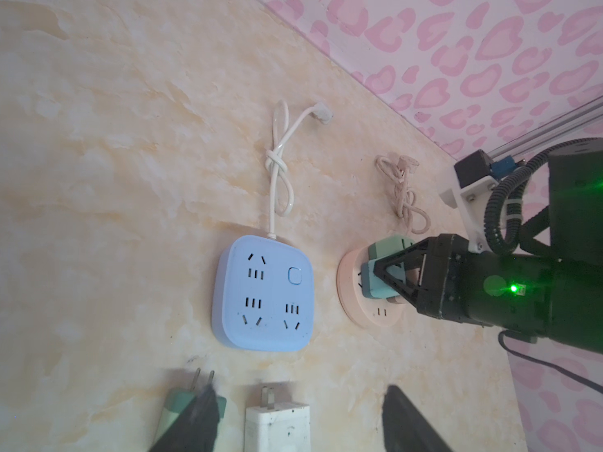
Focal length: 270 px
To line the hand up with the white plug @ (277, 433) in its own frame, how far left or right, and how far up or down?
left 1.5 centimeters, down 14.3 centimeters
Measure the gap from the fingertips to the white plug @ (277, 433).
16.3 centimeters
